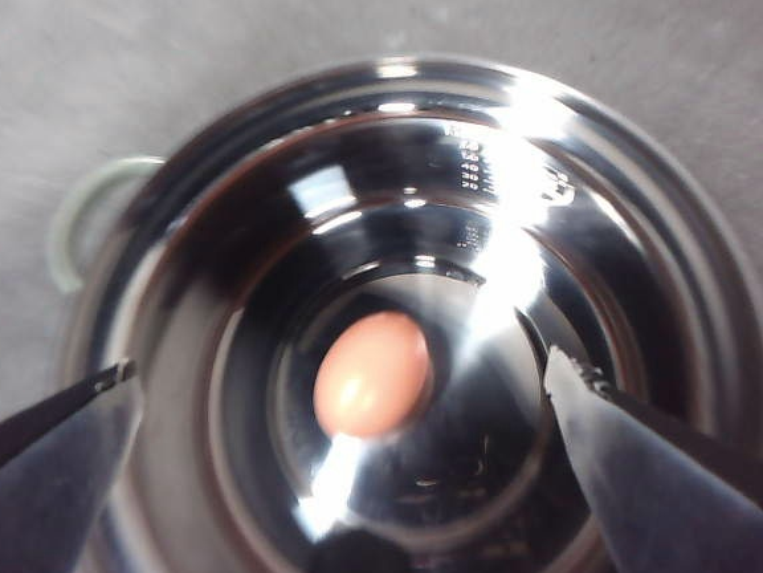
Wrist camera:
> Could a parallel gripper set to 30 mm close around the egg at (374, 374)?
no
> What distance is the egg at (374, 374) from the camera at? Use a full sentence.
The distance from the camera to the egg at (374, 374) is 245 mm.
